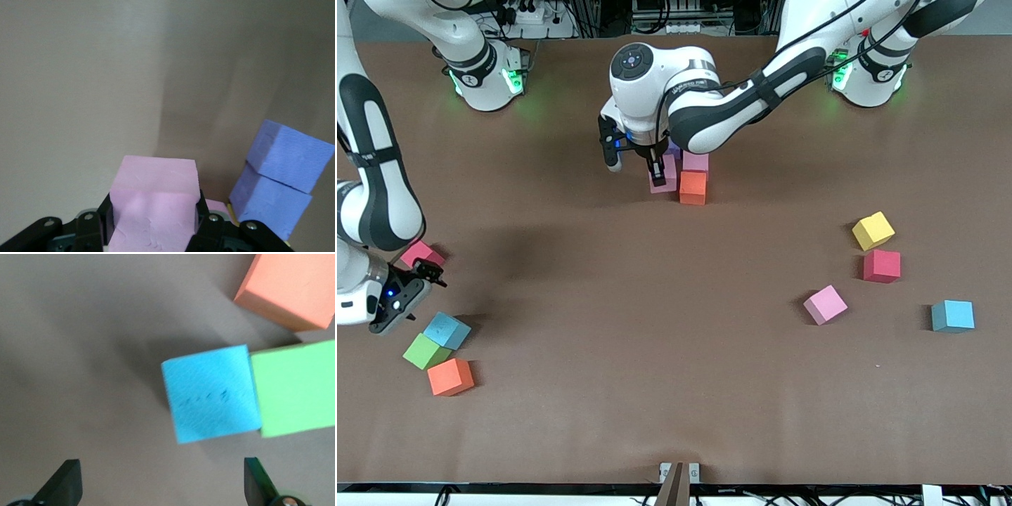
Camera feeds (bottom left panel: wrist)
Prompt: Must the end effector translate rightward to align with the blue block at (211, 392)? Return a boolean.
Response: True

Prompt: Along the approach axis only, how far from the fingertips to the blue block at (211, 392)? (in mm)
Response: About 25 mm, forward only.

